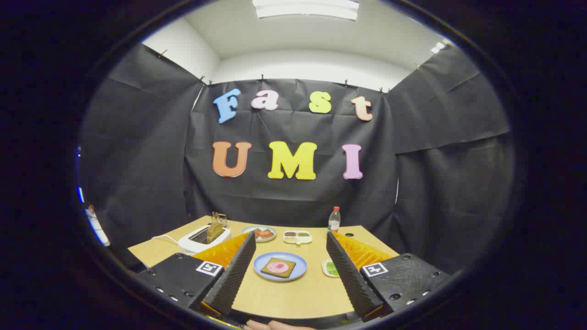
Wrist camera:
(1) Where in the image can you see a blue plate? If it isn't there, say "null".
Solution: <262, 264>
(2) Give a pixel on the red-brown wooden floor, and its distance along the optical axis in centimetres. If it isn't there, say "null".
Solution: null
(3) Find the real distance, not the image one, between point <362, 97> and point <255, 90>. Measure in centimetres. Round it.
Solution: 96
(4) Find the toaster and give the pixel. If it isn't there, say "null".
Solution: <202, 238>
